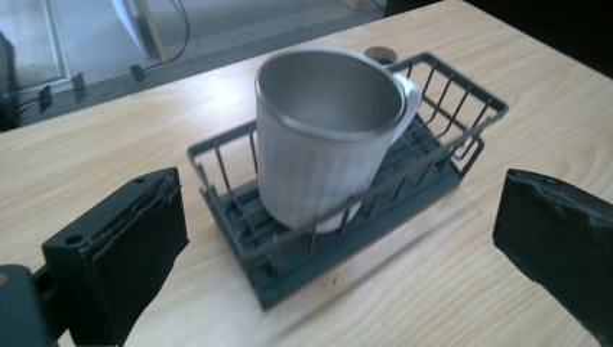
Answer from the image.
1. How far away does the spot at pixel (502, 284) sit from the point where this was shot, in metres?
0.261
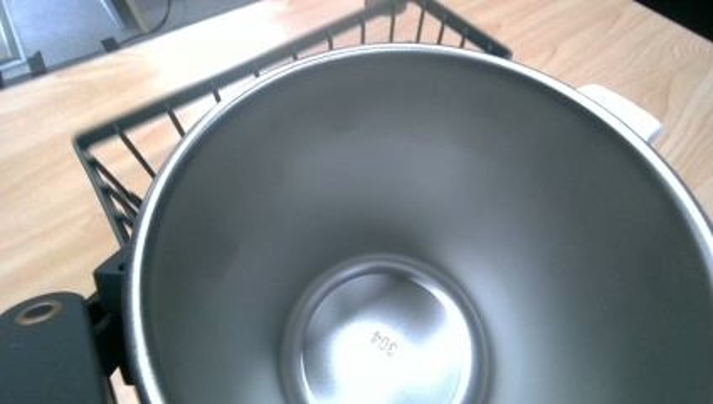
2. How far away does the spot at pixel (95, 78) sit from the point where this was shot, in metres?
0.352
